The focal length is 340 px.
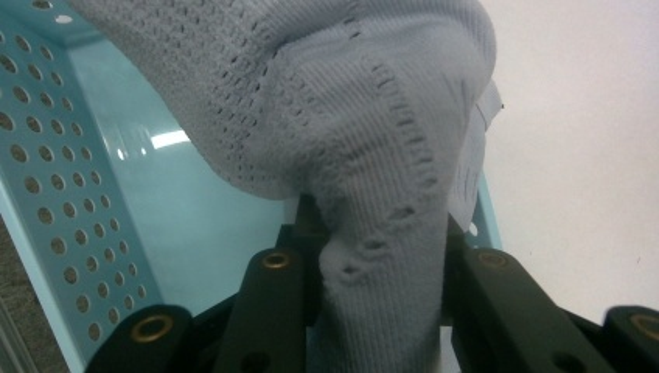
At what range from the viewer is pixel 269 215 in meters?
0.235

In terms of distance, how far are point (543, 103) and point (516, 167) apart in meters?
0.055

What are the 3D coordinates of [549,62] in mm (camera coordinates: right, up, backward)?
(173, 98, -264)

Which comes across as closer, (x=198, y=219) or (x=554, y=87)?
(x=198, y=219)

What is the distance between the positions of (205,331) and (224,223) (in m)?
0.172

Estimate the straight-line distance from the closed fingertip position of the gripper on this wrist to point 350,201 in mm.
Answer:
38

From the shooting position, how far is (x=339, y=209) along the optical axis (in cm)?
7.9

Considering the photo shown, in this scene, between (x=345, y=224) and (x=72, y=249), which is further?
(x=72, y=249)

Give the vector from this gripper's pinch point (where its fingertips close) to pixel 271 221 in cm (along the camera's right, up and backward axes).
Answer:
(-5.0, -1.7, -12.2)

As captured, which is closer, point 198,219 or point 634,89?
point 198,219

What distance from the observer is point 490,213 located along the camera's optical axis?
173 mm

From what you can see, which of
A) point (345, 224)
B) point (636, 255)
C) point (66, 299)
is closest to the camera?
point (345, 224)

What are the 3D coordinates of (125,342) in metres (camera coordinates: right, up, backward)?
(-0.033, -0.025, -0.054)

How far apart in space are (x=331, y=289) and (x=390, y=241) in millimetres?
17

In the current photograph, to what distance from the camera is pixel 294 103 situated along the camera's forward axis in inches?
3.20

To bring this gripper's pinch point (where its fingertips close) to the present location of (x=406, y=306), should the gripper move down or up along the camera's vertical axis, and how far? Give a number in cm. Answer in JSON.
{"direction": "down", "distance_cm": 1.9}

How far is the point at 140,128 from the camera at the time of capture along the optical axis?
219 mm

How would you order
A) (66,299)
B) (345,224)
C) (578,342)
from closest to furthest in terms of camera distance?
1. (578,342)
2. (345,224)
3. (66,299)

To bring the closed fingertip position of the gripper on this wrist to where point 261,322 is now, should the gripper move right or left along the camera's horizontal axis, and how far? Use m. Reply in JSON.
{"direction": "left", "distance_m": 0.021}

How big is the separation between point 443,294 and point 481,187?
0.104m

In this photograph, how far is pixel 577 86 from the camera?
27.0 cm

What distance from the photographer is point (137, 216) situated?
8.78 inches

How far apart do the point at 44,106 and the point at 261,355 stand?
198 mm

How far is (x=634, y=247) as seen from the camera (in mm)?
292

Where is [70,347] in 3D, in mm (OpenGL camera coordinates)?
(-114, -71, -147)

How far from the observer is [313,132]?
7.8cm

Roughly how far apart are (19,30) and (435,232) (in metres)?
0.229
